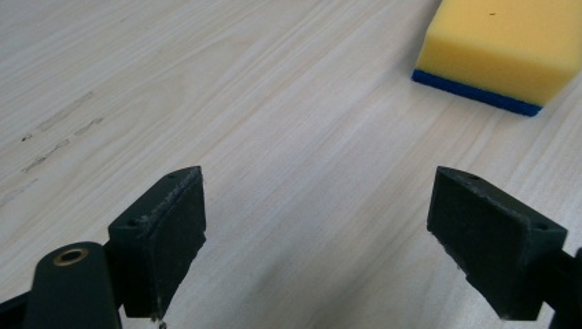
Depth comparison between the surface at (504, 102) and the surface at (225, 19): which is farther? surface at (225, 19)
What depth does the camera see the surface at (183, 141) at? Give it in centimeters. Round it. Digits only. 18
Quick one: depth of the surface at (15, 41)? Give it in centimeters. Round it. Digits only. 24
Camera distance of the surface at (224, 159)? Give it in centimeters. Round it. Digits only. 17
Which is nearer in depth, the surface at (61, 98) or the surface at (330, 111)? surface at (330, 111)
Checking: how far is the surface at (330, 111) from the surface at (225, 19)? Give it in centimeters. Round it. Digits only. 12
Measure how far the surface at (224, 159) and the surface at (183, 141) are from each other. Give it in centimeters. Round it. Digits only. 3
